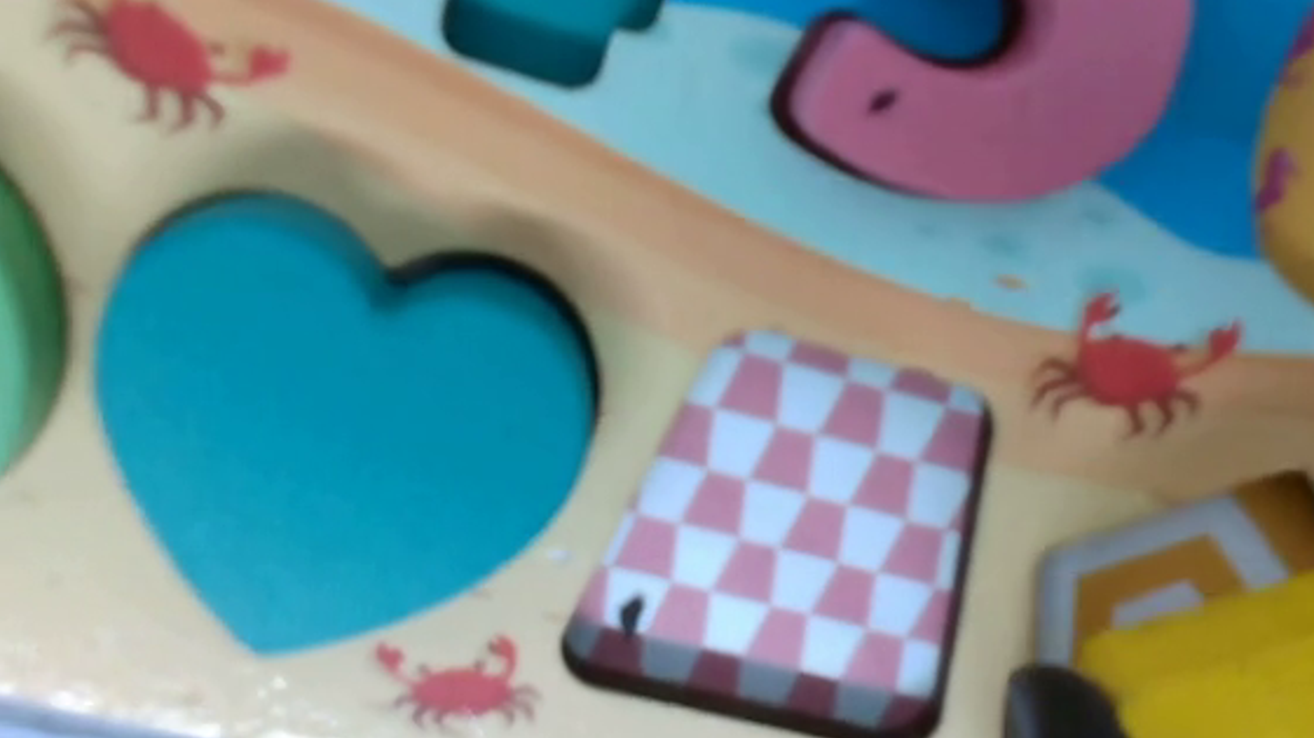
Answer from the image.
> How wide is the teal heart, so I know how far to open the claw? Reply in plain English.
The physical width of the teal heart comes out to 29 mm.
